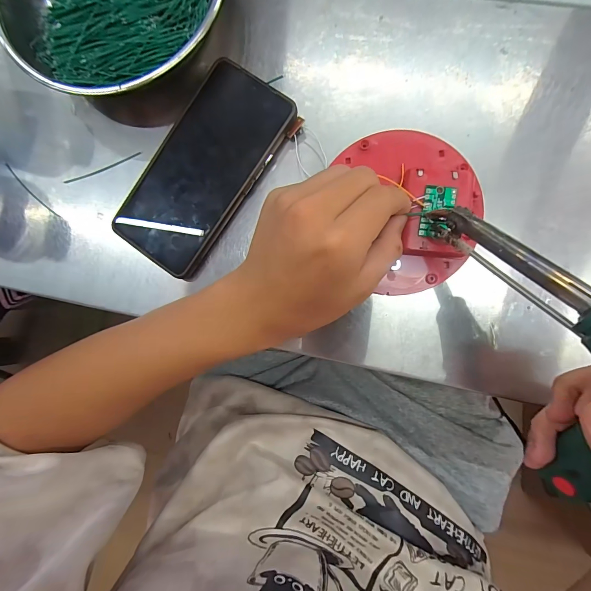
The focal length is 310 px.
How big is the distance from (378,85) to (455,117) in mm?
65

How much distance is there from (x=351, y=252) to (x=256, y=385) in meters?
0.249

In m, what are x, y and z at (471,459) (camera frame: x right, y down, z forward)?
(0.185, 0.172, 0.326)

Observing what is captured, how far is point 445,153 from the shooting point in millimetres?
234

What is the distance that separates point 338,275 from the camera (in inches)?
6.60

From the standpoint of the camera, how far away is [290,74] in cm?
24.6

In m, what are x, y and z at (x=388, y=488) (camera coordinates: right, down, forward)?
(0.090, 0.187, 0.301)

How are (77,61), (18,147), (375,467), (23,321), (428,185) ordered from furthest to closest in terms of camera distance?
1. (23,321)
2. (18,147)
3. (375,467)
4. (77,61)
5. (428,185)

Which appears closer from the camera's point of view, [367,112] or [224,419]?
[367,112]

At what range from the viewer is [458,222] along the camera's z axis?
18.6 cm

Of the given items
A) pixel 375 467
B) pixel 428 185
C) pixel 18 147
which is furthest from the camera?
pixel 18 147

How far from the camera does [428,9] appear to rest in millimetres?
245

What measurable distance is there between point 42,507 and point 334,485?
22.8cm

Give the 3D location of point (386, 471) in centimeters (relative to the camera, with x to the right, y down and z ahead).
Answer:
(9.1, 17.7, 31.2)

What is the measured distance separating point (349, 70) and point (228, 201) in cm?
14.2

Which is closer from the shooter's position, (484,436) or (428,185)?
(428,185)

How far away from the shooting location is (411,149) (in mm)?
235

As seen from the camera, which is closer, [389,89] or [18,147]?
[389,89]

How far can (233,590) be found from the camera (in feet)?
0.727

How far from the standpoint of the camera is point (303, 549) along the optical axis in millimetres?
271

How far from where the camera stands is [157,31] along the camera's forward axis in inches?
9.75

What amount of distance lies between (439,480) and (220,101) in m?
0.402

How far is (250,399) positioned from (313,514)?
0.425 ft
